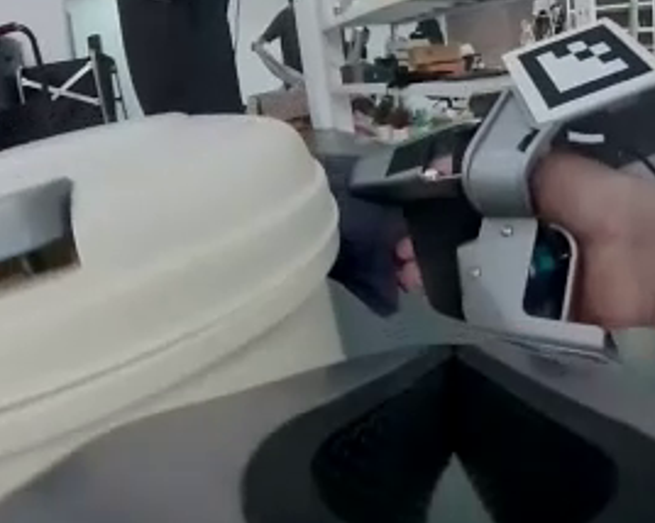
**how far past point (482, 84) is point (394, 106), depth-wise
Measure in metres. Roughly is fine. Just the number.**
1.1

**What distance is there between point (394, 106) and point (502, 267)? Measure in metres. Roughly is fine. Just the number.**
2.4

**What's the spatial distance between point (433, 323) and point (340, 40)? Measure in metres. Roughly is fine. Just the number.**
2.3

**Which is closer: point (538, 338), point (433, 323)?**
point (538, 338)

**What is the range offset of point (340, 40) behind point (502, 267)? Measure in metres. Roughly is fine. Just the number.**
2.1

